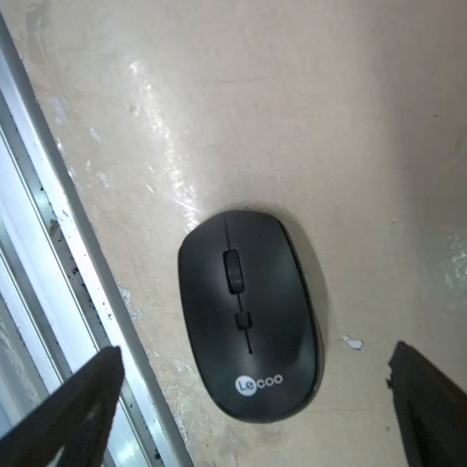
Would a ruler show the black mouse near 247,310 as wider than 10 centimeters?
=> No
